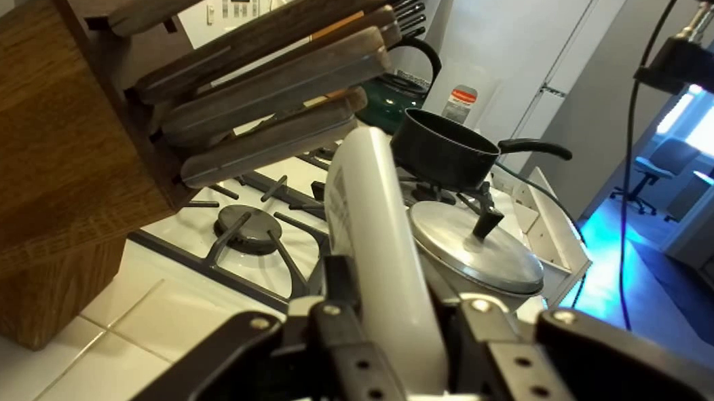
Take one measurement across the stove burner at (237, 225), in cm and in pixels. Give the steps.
True size ≈ 7.2 cm
Endpoints: (217, 218), (274, 239)
Size in the image = √((274 - 217)² + (239 - 218)²) = 61 px
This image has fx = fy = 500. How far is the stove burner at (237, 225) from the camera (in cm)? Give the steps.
Distance from the camera = focal length · true size / size in the image = 500 · 7.2 / 61 = 59.0 cm
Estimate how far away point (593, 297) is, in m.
2.970
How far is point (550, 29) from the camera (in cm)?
158.6
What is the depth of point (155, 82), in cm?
25.0
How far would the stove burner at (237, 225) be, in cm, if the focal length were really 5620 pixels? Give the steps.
Distance from the camera = focal length · true size / size in the image = 5620 · 7.2 / 61 = 663.3 cm
